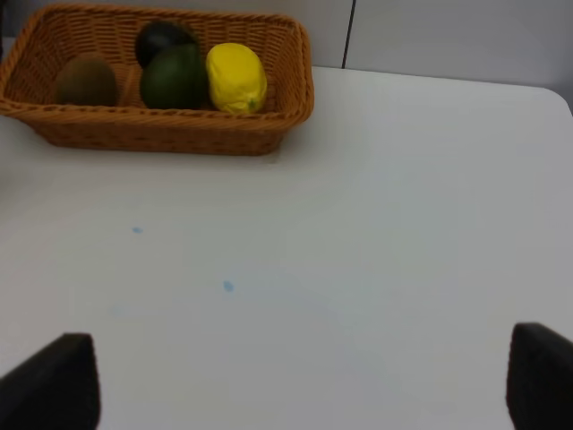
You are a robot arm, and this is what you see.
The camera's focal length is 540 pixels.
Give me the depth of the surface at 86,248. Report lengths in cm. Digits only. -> 46.9
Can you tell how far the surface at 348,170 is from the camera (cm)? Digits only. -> 56.2
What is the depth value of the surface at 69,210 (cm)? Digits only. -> 49.8
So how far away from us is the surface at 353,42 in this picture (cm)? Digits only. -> 66.7
